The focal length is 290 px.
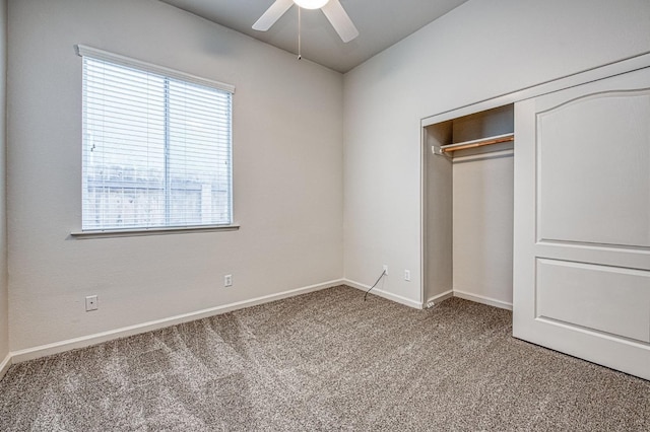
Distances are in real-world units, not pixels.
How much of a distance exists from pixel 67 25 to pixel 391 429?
11.4ft

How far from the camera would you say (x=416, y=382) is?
1858 millimetres

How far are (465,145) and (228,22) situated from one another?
2739 mm

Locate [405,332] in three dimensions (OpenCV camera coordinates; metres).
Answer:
(0.72, 1.04, 2.60)

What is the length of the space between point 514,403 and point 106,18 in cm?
396

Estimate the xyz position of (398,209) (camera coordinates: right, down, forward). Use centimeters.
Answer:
(84, -8, 334)

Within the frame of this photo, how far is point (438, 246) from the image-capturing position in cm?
337

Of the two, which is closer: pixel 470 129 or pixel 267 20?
pixel 267 20

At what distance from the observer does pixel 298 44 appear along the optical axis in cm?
329

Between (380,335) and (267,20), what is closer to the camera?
(267,20)

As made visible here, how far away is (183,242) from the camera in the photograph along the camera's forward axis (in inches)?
110

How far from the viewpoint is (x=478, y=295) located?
11.0 ft

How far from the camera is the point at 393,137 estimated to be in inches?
132

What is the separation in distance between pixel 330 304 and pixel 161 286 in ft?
5.64

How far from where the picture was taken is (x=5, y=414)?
1569 mm

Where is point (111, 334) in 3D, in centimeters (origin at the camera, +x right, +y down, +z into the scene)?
(-178, 98, 243)

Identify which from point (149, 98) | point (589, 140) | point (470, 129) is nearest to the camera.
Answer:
point (589, 140)

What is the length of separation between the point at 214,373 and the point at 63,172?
1884 mm

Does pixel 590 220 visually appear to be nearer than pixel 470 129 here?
Yes

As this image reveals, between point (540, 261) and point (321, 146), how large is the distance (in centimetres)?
264

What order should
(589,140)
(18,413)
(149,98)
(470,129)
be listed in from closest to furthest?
(18,413) < (589,140) < (149,98) < (470,129)

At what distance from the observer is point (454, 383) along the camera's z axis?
184 centimetres

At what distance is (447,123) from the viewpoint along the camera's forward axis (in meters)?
3.40
